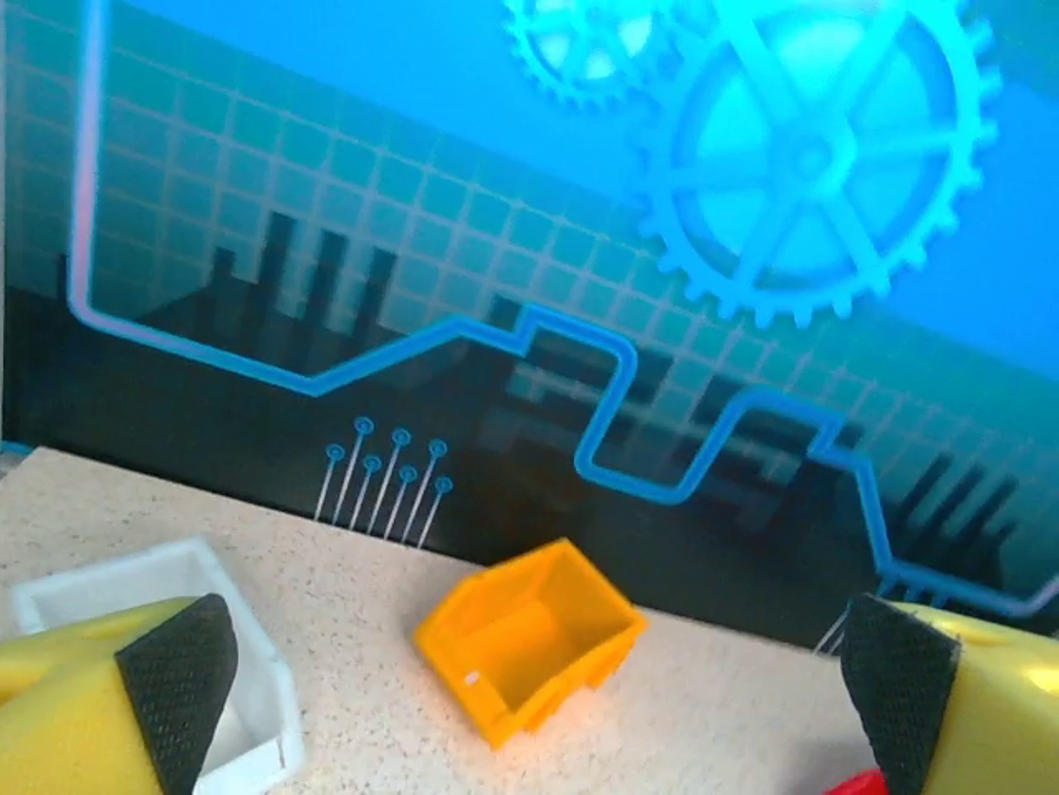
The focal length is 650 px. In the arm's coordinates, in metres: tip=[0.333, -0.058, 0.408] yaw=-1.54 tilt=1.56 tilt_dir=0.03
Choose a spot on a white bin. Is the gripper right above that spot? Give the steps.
White bin: at (258, 749)
Where the gripper would land: below the image
Offset right in the image ≈ -0.045 m
Offset up in the image ≈ 0.195 m
Image right, in the arm's axes = (cos(yaw), sin(yaw)) = (cos(-1.54), sin(-1.54)) = (0.031, -1.000)
Image up, in the arm's axes = (-sin(yaw), cos(yaw)) = (1.000, 0.031)
Move = offset right × image right + offset up × image up = -0.045 × (0.031, -1.000) + 0.195 × (1.000, 0.031) = (0.194, 0.051) m
Target = tip + move = (0.333, -0.058) + (0.194, 0.051) = (0.527, -0.007) m
Length of the move = √(0.194² + 0.051²) = 0.201 m
Lined up (within 0.02 m)? 0.201 ≥ 0.02, so no
